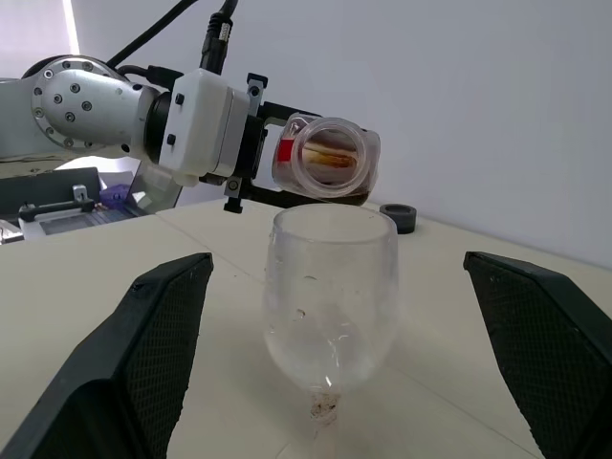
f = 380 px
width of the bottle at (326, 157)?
Looks like 52 millimeters.

